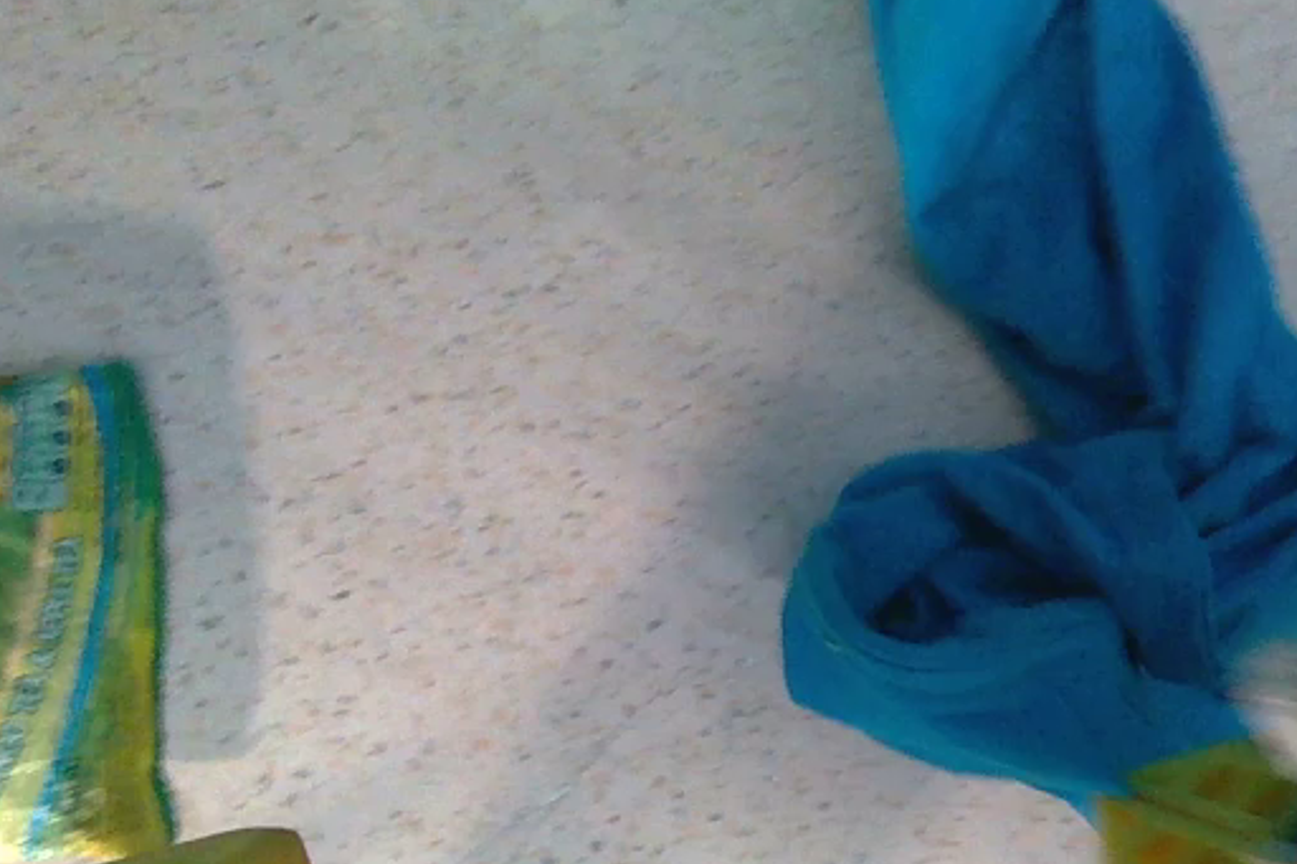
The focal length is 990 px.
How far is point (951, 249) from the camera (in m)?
0.335
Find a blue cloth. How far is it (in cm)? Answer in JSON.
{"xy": [1027, 614], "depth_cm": 24.2}
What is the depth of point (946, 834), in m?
0.315
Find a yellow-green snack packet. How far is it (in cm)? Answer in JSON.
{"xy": [64, 457], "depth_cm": 26.0}
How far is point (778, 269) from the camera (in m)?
0.336
